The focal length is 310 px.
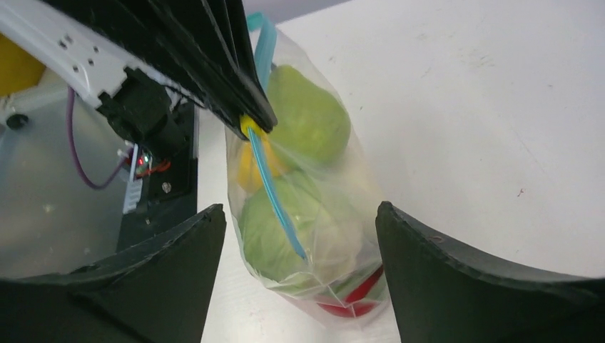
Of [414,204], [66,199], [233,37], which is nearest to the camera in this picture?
[233,37]

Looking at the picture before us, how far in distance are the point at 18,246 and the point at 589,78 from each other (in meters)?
0.882

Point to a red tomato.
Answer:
(348, 306)

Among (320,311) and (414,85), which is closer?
(320,311)

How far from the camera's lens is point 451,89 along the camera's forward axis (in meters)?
0.451

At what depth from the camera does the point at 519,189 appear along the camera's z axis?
355 millimetres

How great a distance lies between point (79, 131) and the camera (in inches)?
24.11

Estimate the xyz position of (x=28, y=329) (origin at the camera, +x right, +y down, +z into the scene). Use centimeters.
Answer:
(-4.2, 2.4, 4.7)

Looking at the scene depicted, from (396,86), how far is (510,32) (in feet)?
0.668

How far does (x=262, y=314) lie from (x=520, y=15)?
1.965 ft

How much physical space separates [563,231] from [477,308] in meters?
0.354

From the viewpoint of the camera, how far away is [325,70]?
0.537 metres

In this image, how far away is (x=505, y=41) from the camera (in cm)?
47.6

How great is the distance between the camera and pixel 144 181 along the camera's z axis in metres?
0.497

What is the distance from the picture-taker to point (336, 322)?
0.328 m

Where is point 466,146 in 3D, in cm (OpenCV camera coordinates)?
(21.3, -3.7, 39.8)

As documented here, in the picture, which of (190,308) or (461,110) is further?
(461,110)

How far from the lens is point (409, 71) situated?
48.9 cm
